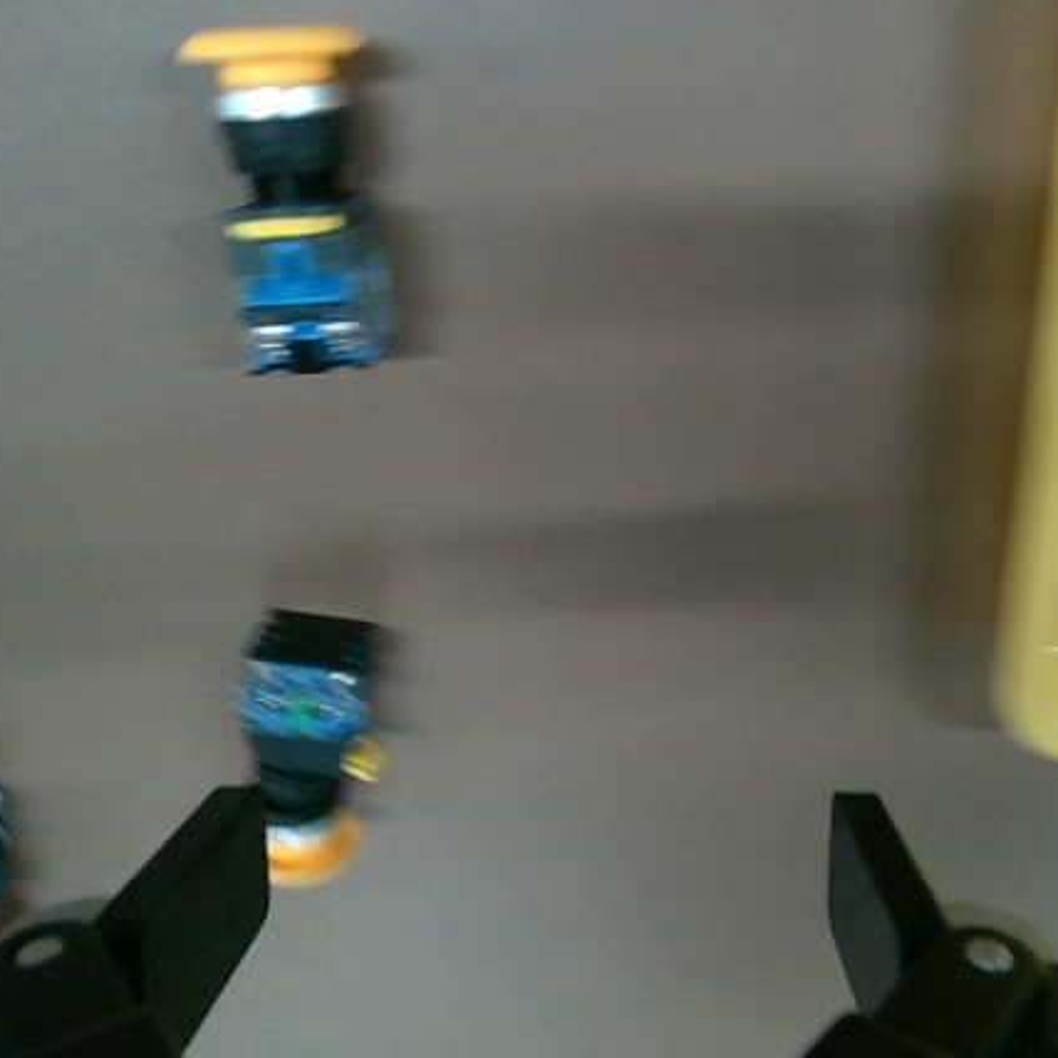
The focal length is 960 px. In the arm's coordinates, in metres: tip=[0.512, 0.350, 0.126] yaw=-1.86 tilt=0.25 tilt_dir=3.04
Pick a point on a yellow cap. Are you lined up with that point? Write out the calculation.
Yellow cap: pixel (256, 55)
Where the gripper would land: (561, 512)
Offset right in the image ~ -0.062 m
Offset up in the image ~ 0.124 m
Image right, in the arm's axes = (cos(yaw), sin(yaw)) = (cos(-1.86), sin(-1.86)) = (-0.285, -0.958)
Image up, in the arm's axes = (-sin(yaw), cos(yaw)) = (0.958, -0.285)
Move = offset right * image right + offset up * image up = -0.062 * (-0.285, -0.958) + 0.124 * (0.958, -0.285) = (0.136, 0.024) m
Goal = tip + move = (0.512, 0.350) + (0.136, 0.024) = (0.648, 0.374) m
Length of the move = sqrt(0.136**2 + 0.024**2) = 0.138 m
Lined up (within 0.02 m)? 0.138 >= 0.02, so no
